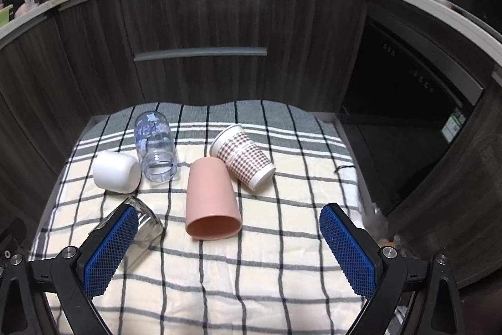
From the image, the width of the pink cup @ x=212, y=210 is estimated at 66 mm.
The white cup @ x=115, y=171 appears at a camera distance of 311 mm.
The longest measurement of the pink cup @ x=212, y=210 is around 121 mm.
